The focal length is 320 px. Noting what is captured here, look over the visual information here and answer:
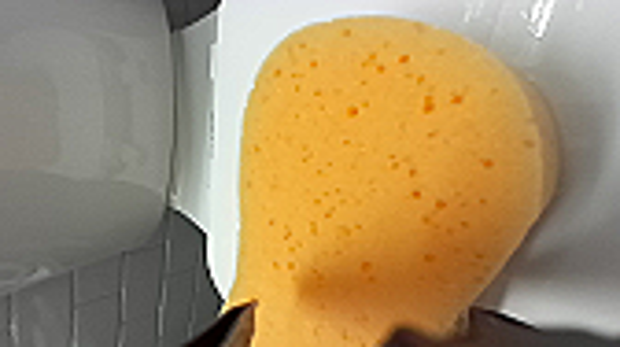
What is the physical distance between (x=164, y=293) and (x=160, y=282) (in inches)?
1.28

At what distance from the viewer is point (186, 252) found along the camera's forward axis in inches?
26.84

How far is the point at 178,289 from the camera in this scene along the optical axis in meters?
0.699

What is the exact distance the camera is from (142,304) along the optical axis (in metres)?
0.641

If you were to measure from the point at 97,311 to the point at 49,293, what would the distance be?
0.314 ft

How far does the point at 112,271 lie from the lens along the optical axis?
57.3cm

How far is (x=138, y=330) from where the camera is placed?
65.5 centimetres

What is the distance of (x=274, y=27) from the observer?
25.5 cm

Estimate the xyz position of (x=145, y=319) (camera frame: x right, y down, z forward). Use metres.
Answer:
(-0.320, 0.294, 0.661)

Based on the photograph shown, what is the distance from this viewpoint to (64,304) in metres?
0.530

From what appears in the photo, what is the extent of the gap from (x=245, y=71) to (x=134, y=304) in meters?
0.565

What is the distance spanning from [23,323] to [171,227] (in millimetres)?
257

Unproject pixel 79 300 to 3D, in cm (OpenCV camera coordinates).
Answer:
(-37.9, 21.2, 54.6)

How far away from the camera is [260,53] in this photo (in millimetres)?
268

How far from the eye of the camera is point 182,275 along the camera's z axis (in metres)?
0.693

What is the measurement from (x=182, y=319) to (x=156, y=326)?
0.062 meters

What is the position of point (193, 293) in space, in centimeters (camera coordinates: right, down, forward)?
(-24.6, 26.7, 73.5)
